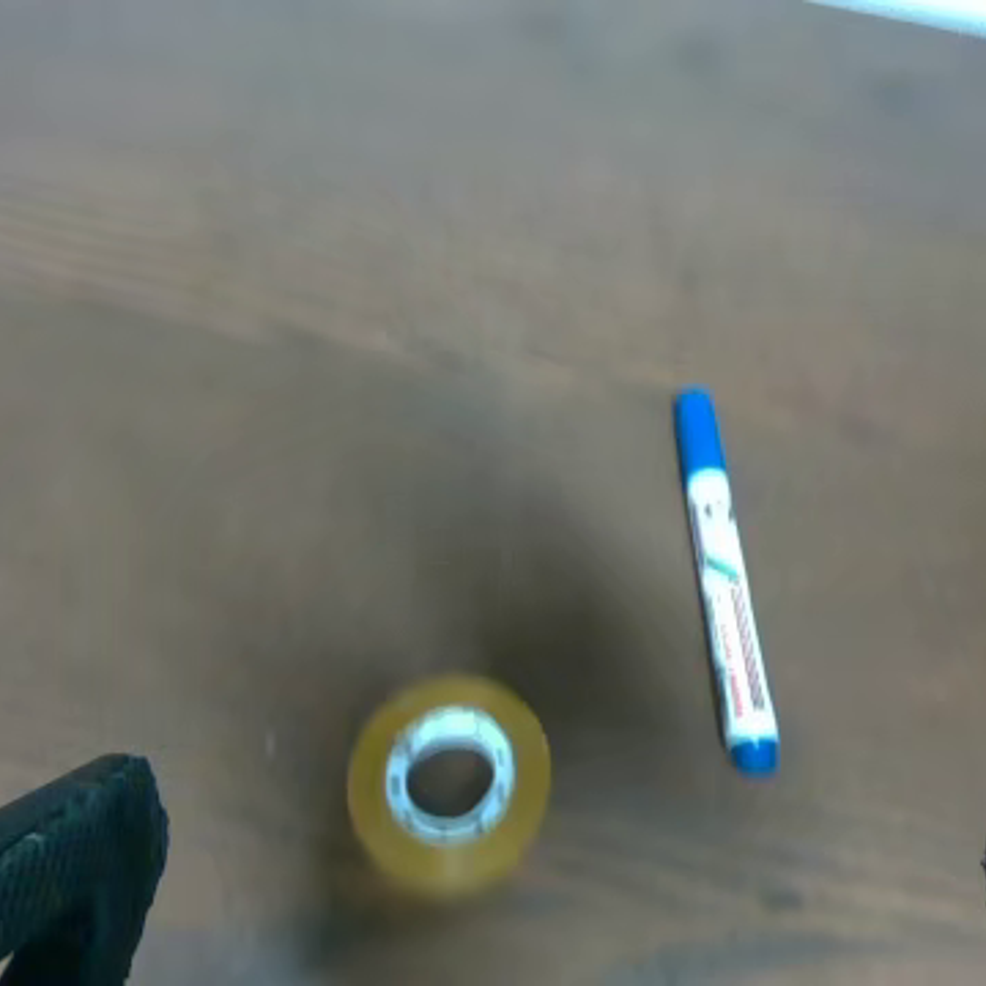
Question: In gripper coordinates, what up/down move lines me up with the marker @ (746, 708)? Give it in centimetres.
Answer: 10.4 down

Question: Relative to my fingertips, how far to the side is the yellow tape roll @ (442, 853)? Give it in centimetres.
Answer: 3.2 left

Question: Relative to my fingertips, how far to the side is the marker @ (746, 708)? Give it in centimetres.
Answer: 5.4 right

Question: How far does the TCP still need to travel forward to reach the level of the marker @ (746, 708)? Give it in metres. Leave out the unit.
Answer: 0.143

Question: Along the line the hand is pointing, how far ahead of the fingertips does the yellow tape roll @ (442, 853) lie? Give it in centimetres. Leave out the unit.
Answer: 9.6

